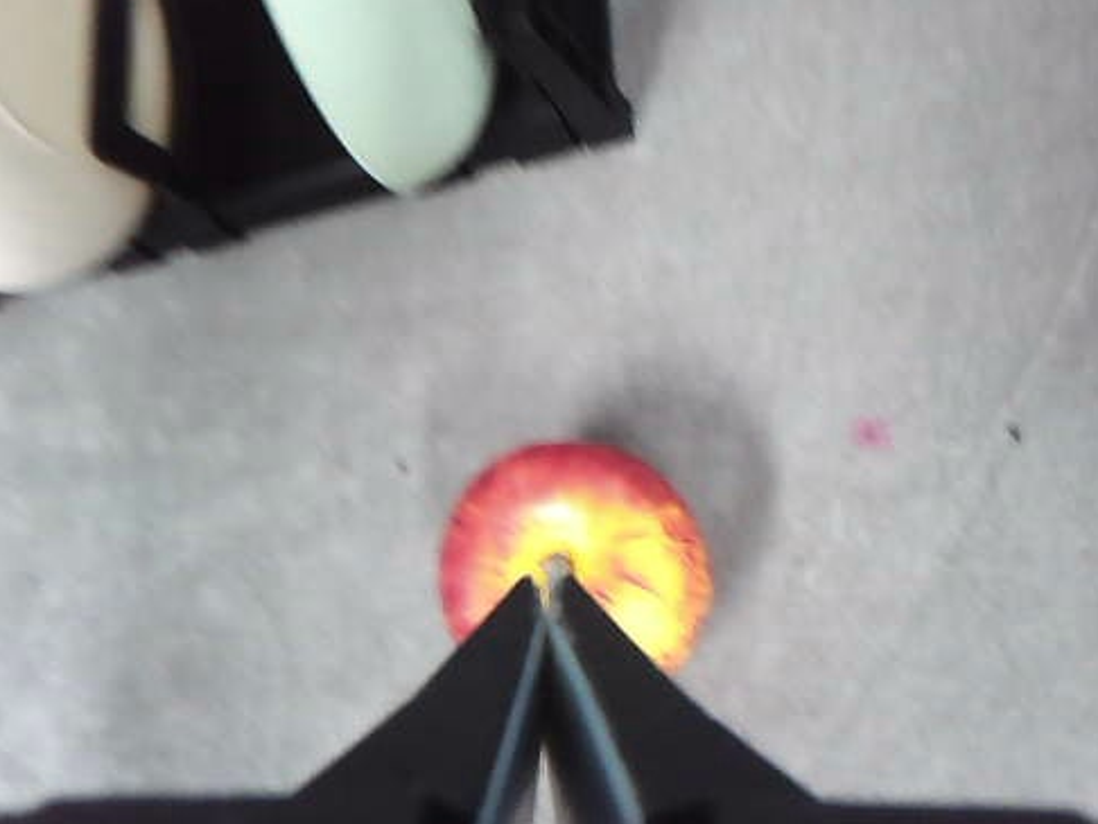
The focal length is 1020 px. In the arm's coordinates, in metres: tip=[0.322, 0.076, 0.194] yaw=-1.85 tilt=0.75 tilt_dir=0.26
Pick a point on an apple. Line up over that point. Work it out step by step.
Apple: pixel (577, 551)
Spot straight below the gripper: (814, 642)
Gap right in the picture ~ -0.049 m
Gap up in the picture ~ 0.021 m
Picture right, in the arm's axes = (cos(yaw), sin(yaw)) = (cos(-1.85), sin(-1.85)) = (-0.276, -0.961)
Picture up, in the arm's axes = (-sin(yaw), cos(yaw)) = (0.961, -0.276)
Move = gap right * picture right + gap up * picture up = -0.049 * (-0.276, -0.961) + 0.021 * (0.961, -0.276) = (0.034, 0.041) m
New position = tip + move = (0.322, 0.076) + (0.034, 0.041) = (0.356, 0.117) m
Distance to move = sqrt(0.034**2 + 0.041**2) = 0.053 m
Lined up before the move (within 0.02 m)? 0.053 >= 0.02, so no
